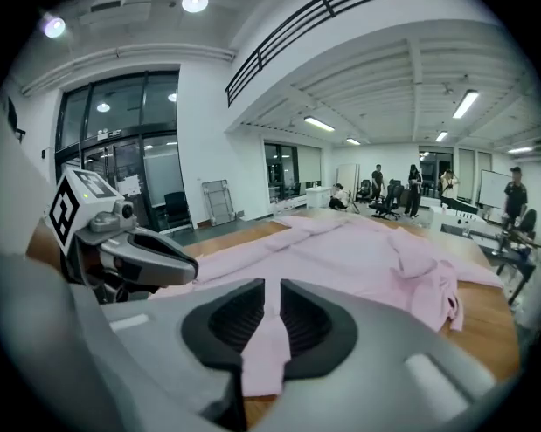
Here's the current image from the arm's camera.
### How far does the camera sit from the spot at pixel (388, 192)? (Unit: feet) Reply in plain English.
It's roughly 9.0 feet from the lens.

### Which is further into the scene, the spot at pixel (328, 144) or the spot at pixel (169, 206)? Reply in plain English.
Probably the spot at pixel (328, 144).

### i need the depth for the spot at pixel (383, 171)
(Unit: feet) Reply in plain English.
14.6 feet or so.

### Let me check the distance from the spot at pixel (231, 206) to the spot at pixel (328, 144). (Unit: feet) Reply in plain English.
My estimate is 18.2 feet.

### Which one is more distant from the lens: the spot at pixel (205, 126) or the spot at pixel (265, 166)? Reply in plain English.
That would be the spot at pixel (265, 166).

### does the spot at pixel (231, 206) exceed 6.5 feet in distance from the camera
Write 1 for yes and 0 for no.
1

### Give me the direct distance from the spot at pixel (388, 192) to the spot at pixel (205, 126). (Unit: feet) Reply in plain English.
Somewhere around 16.4 feet.

